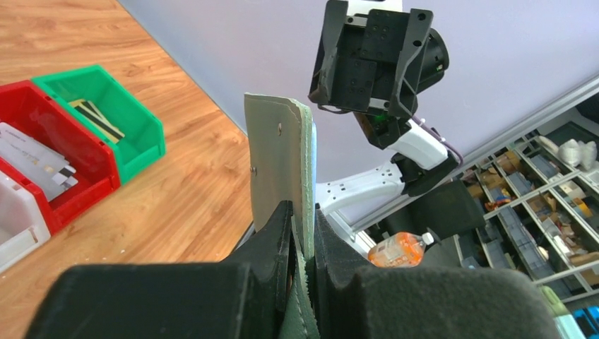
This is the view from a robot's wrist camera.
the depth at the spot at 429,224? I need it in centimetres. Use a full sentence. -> From the lens, the spot at 429,224 is about 258.4 cm away.
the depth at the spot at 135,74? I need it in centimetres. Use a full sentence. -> From the lens, the spot at 135,74 is about 68.2 cm away.
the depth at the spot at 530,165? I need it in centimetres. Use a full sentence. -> From the lens, the spot at 530,165 is about 499.6 cm away.
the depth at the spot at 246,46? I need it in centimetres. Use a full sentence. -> From the lens, the spot at 246,46 is about 83.6 cm away.
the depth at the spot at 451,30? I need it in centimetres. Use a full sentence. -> From the lens, the spot at 451,30 is about 70.0 cm away.
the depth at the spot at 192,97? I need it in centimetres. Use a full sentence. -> From the lens, the spot at 192,97 is about 78.7 cm away.
